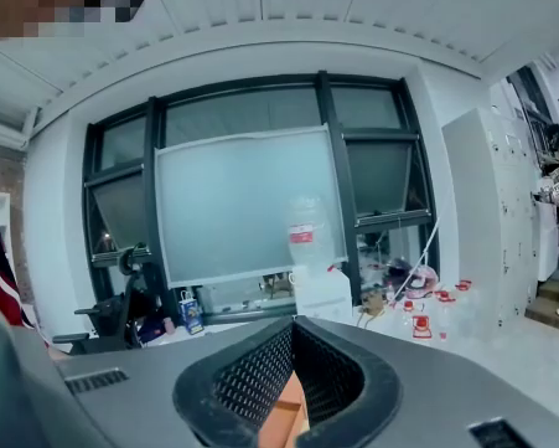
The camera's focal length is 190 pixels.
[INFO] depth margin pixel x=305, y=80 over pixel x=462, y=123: 0.56 metres
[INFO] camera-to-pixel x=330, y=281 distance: 0.95 metres
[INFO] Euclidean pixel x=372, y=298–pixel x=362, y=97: 1.96 metres
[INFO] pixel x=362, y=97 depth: 1.63 metres
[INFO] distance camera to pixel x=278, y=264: 1.56 metres
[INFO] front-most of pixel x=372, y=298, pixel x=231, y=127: pixel x=372, y=298
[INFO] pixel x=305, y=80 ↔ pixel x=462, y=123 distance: 1.43 metres
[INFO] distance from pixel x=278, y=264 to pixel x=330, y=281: 0.67 metres
